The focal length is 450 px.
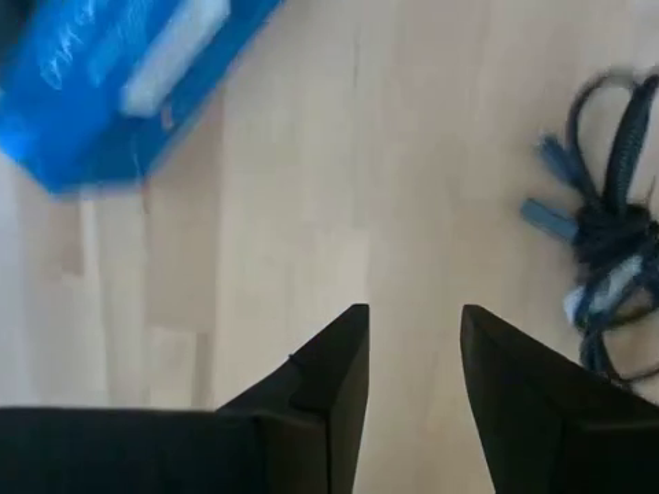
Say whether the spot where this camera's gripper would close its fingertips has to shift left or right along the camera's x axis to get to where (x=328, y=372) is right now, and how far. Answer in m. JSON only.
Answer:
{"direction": "left", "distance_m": 0.021}

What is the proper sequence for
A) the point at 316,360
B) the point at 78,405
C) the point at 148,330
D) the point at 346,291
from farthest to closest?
the point at 78,405 → the point at 148,330 → the point at 346,291 → the point at 316,360

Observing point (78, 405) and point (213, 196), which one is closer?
point (213, 196)

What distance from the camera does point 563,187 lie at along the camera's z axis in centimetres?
23.0

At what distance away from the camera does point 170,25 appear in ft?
0.642

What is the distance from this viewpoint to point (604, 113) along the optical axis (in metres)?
0.218

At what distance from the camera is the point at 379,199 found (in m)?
0.255

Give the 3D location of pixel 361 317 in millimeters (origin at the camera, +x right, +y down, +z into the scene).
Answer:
(7, 15, 96)

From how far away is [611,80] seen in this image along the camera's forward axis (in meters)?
0.213

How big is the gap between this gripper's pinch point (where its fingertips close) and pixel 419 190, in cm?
15.3

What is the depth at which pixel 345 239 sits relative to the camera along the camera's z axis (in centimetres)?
26.5

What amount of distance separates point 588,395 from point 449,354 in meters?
0.214

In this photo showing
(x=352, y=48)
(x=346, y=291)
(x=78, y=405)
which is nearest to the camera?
(x=352, y=48)

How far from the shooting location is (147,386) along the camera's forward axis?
1.049 feet

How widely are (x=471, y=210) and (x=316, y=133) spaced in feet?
0.322

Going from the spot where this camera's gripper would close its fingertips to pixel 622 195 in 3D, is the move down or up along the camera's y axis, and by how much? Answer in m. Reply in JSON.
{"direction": "up", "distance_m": 0.045}

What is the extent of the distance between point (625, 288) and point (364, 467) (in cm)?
19.9

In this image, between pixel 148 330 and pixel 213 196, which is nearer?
pixel 213 196

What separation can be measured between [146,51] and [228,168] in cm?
8.4

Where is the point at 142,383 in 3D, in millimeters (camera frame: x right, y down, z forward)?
(-129, 95, 321)

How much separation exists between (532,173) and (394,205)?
0.077 m

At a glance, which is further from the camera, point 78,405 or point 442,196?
point 78,405

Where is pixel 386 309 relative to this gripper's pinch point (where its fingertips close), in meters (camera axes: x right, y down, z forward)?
(0.014, 0.018, 0.161)

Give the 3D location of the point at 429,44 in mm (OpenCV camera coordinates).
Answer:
(53, -107, 231)

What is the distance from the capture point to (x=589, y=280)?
0.680 ft

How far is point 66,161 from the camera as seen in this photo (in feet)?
0.720

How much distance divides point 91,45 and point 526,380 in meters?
0.219
